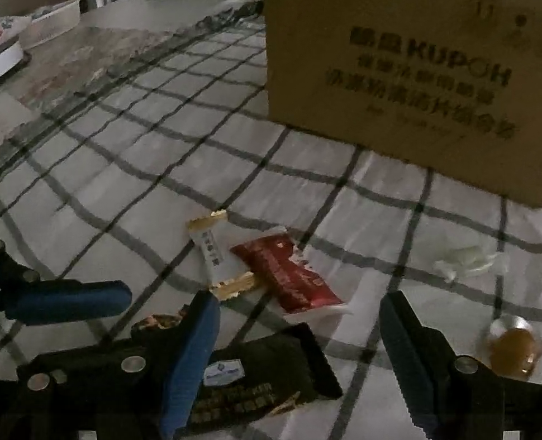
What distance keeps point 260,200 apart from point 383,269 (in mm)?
89

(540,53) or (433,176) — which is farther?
(433,176)

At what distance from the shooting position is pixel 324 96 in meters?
0.234

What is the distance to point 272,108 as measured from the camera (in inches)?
10.62

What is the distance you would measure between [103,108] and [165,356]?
335 mm

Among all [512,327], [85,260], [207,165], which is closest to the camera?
[512,327]

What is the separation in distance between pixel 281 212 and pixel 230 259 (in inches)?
1.98

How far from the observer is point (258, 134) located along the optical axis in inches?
10.69

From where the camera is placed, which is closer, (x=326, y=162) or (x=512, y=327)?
(x=512, y=327)

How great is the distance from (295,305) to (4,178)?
12.12 inches

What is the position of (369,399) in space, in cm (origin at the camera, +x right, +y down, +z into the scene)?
(4.1, 7.9, 13.2)

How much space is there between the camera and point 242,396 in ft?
0.426

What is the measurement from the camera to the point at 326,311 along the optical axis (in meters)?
0.156

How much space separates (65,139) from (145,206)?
162mm

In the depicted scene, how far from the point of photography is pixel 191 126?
28.9 centimetres

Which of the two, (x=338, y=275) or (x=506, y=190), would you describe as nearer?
(x=338, y=275)

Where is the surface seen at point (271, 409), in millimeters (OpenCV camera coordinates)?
(-1, 77, 126)

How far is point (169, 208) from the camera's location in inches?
8.68

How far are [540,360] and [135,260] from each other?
23.2 cm

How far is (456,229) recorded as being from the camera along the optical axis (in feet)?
0.629

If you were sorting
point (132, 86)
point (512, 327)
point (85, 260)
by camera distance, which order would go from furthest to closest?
point (132, 86)
point (85, 260)
point (512, 327)

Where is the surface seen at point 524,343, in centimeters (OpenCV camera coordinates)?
(11.8, 6.1, 12.3)

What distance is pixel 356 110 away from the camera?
22.8 cm
